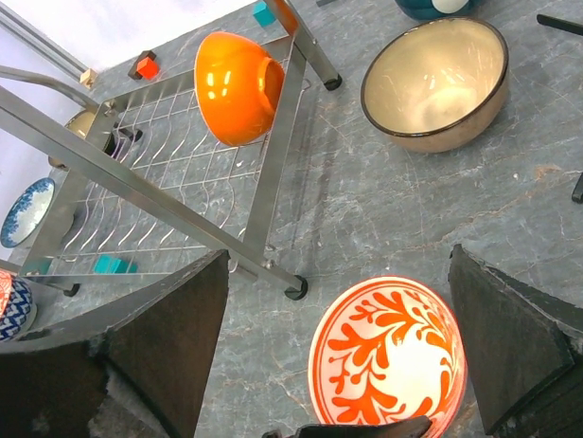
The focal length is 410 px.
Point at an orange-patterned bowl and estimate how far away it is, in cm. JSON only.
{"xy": [239, 75], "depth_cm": 38.6}
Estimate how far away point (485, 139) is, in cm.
37.2
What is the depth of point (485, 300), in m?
0.112
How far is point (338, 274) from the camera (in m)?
0.380
